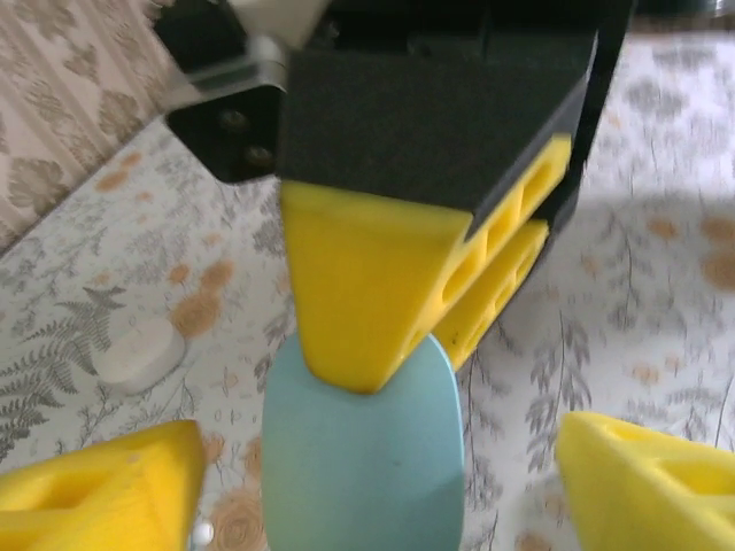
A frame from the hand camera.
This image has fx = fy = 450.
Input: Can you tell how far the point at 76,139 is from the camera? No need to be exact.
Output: About 0.54 metres.
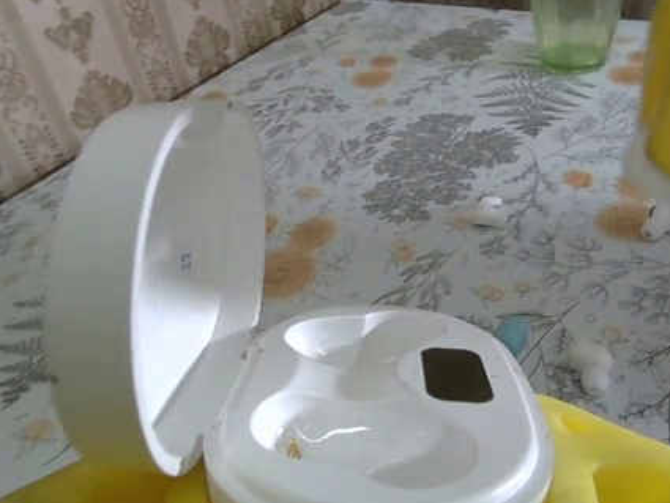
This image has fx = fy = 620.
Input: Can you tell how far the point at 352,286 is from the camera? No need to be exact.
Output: About 0.37 metres.
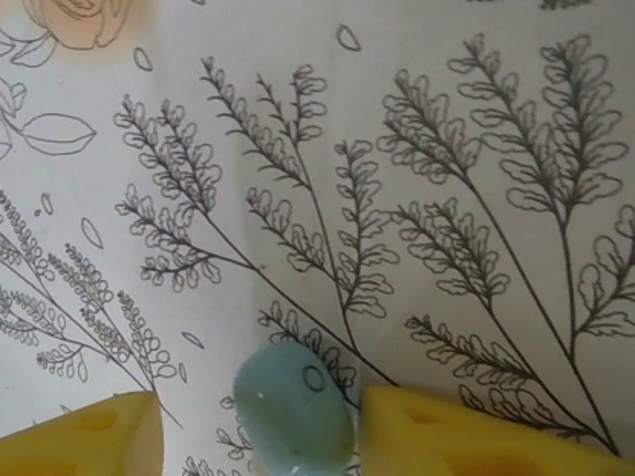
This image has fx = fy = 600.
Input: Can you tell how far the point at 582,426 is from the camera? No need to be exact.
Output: About 0.08 metres.
